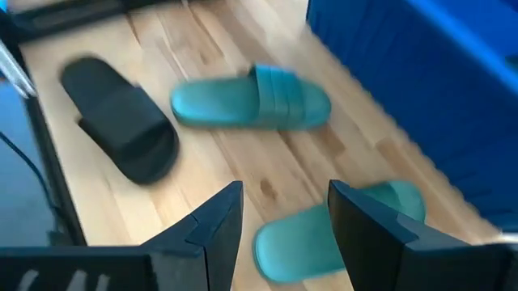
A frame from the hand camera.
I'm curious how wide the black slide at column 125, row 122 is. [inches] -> Around 3.9 in, I'd say.
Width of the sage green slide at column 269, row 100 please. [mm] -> Somewhere near 97 mm.
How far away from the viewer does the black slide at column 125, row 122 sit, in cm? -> The depth is 36.8 cm.
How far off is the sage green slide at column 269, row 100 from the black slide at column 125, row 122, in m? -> My estimate is 0.210 m.
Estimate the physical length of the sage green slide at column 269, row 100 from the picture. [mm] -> It's 261 mm long.
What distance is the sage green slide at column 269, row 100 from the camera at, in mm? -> I'd estimate 400 mm.
